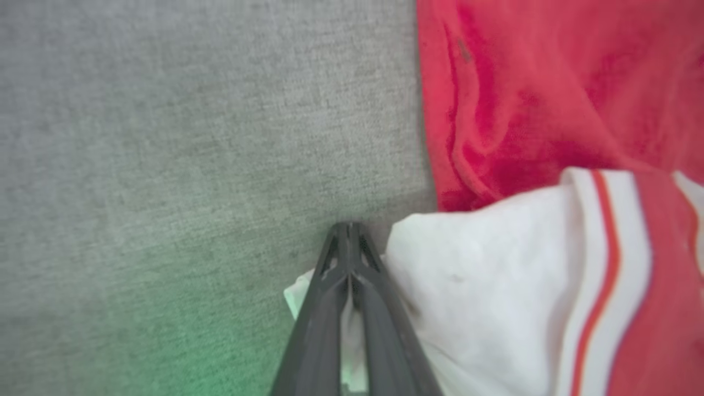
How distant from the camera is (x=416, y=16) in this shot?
0.315ft

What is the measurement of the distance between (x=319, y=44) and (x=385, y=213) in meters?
0.06

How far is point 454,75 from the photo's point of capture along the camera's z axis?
0.322 feet

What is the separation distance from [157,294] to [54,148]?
2.37 inches

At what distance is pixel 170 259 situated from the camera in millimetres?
86

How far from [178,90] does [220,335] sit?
3.23 inches

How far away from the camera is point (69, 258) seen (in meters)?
0.08

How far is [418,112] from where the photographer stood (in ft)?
0.31

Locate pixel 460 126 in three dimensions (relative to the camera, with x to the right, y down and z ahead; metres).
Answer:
(0.039, -0.023, 0.097)

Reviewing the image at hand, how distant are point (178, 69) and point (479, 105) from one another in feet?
0.35

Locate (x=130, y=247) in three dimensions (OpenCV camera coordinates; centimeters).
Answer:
(-7.1, 1.8, 8.5)

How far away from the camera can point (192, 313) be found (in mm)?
86

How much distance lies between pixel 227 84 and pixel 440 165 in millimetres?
77

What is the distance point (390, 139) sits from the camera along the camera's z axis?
0.302ft

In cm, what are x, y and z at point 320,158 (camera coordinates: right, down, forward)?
(-1.0, -1.1, 9.0)

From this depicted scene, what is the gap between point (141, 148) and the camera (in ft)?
0.28

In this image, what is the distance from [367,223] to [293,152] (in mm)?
34

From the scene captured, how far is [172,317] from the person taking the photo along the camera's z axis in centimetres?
8.6
